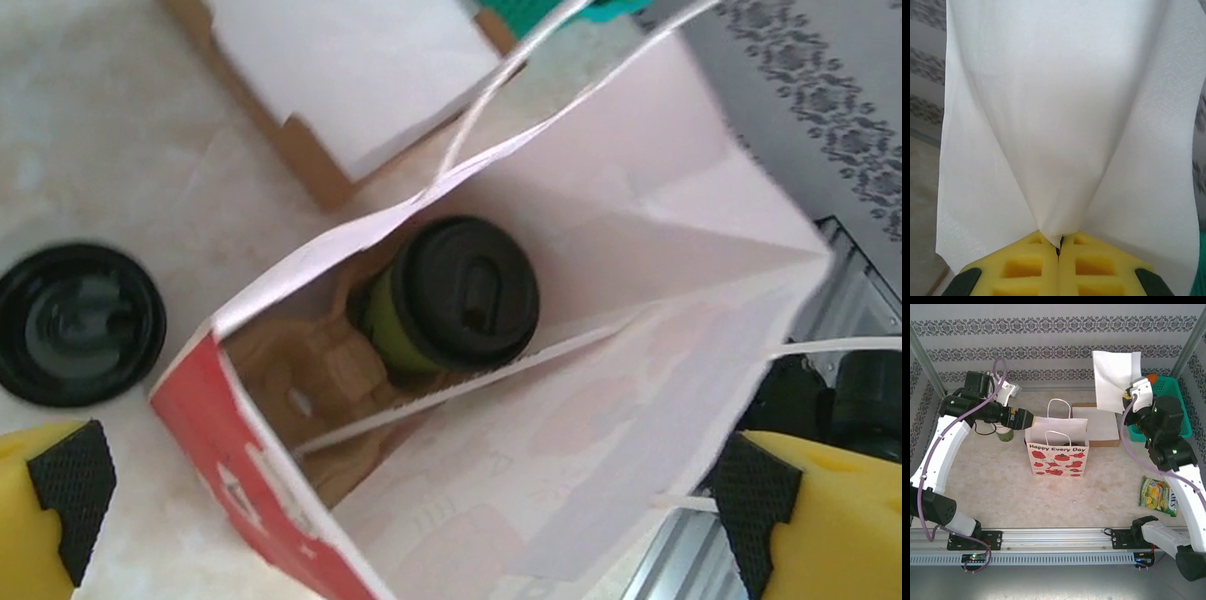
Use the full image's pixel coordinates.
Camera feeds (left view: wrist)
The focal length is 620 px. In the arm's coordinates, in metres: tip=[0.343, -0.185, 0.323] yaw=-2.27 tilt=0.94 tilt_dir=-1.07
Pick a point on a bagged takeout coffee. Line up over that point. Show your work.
Bagged takeout coffee: pixel (461, 297)
Going straight down, the gripper lands at: (260, 473)
Gap right in the picture ≈ 0.119 m
Gap up in the picture ≈ 0.092 m
Picture right, in the arm's axes = (cos(yaw), sin(yaw)) = (cos(-2.27), sin(-2.27)) = (-0.644, -0.765)
Picture up, in the arm's axes = (-sin(yaw), cos(yaw)) = (0.765, -0.644)
Move = gap right · picture right + gap up · picture up = 0.119 · (-0.644, -0.765) + 0.092 · (0.765, -0.644) = (-0.006, -0.150) m
Goal = tip + move = (0.343, -0.185) + (-0.006, -0.150) = (0.337, -0.335) m
Distance to move = √((-0.006)² + (-0.150)²) = 0.150 m
Already lined up (within 0.02 m)? 0.150 ≥ 0.02, so no
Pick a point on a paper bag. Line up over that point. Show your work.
Paper bag: pixel (672, 213)
Going straight down, the gripper lands at: (260, 473)
Gap right in the picture ≈ 0.174 m
Gap up in the picture ≈ 0.112 m
Picture right, in the arm's axes = (cos(yaw), sin(yaw)) = (cos(-2.27), sin(-2.27)) = (-0.644, -0.765)
Picture up, in the arm's axes = (-sin(yaw), cos(yaw)) = (0.765, -0.644)
Move = gap right · picture right + gap up · picture up = 0.174 · (-0.644, -0.765) + 0.112 · (0.765, -0.644) = (-0.026, -0.205) m
Goal = tip + move = (0.343, -0.185) + (-0.026, -0.205) = (0.317, -0.390) m
Distance to move = √((-0.026)² + (-0.205)²) = 0.207 m
Already lined up (within 0.02 m)? 0.207 ≥ 0.02, so no
